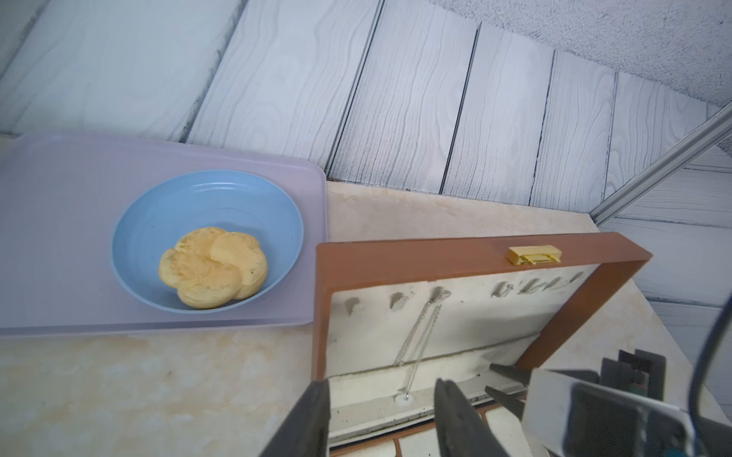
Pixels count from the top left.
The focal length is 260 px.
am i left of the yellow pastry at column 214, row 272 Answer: no
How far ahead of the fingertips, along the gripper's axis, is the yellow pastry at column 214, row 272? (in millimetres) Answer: Still 158mm.
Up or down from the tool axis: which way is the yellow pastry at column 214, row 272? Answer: You'd move down.
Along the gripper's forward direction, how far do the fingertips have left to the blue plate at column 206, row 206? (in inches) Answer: Approx. 9.9in.
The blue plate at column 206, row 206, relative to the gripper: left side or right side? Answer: Left, I think.
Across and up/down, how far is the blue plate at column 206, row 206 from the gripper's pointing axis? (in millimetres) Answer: It's 217mm left and 23mm down.
